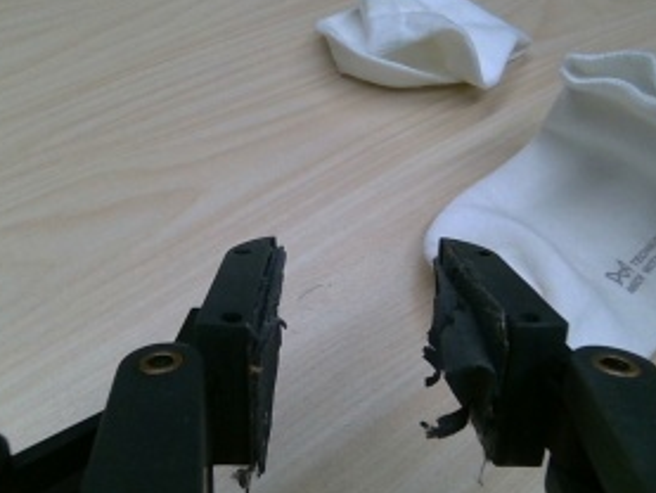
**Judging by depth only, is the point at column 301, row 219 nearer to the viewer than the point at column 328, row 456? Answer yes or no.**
no

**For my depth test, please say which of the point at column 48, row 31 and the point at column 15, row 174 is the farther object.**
the point at column 48, row 31

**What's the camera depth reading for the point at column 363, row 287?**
16.9 centimetres

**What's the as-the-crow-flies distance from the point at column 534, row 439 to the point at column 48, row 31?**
27.5 centimetres

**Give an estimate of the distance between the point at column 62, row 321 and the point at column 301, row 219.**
8.5 centimetres

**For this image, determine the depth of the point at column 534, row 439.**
7.6 centimetres

